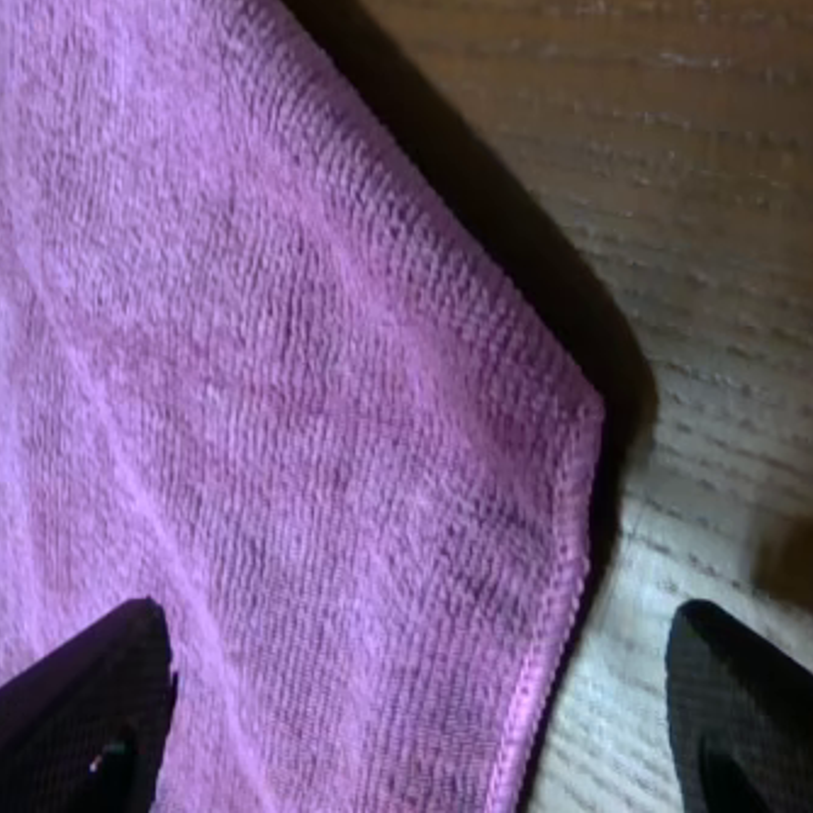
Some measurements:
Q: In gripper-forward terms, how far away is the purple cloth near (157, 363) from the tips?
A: About 2.9 inches along the axis.
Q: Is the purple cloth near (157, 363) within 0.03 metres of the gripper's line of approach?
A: no
